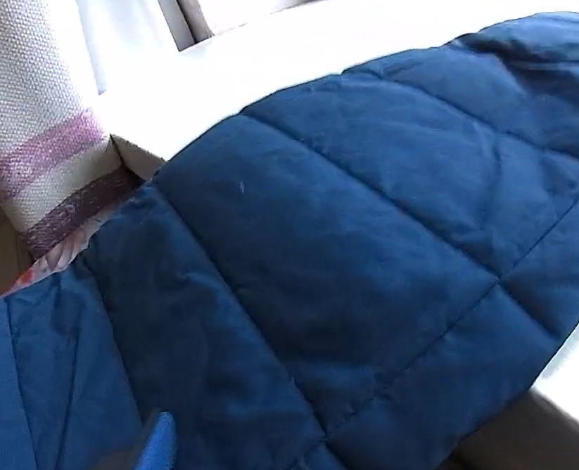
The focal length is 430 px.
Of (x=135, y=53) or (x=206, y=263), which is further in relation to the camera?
(x=135, y=53)

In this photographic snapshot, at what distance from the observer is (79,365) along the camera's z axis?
0.132 meters

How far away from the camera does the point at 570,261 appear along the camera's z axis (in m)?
0.077

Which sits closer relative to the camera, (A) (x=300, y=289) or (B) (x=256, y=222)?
(A) (x=300, y=289)

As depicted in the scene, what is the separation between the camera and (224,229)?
0.128 m

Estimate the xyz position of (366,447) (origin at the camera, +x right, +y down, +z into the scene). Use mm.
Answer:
(15, 39, 73)

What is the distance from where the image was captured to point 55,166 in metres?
0.296

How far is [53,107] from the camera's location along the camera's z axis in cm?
27.5

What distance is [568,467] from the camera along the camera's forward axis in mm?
64

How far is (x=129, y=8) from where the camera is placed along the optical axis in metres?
0.442

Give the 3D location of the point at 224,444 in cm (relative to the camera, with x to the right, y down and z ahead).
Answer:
(-1.4, 4.7, 8.8)

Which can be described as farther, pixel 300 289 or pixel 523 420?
pixel 300 289

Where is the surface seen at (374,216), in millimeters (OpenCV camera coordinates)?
(20, -5, 103)

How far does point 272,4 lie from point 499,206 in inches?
22.68

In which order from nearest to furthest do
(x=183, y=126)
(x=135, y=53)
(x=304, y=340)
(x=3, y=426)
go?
(x=304, y=340) → (x=3, y=426) → (x=183, y=126) → (x=135, y=53)

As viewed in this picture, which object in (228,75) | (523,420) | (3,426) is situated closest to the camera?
(523,420)

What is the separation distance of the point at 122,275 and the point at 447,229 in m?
0.113

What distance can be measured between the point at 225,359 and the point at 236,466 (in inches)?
1.09

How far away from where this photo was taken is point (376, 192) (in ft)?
0.354

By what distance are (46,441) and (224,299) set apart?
0.079 m

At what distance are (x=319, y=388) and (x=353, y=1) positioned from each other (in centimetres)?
50.9

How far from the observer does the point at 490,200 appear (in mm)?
93

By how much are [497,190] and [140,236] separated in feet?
0.392
